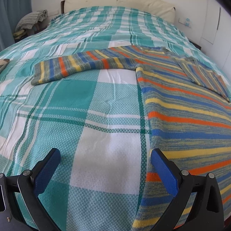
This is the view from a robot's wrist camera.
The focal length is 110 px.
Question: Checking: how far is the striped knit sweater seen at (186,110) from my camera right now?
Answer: 16.1 cm.

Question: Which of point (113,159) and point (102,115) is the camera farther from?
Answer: Point (102,115).

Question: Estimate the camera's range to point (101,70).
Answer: 20.9 cm.

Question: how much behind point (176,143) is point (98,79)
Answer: 6.9 cm.

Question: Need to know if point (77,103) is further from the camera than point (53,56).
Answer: No.

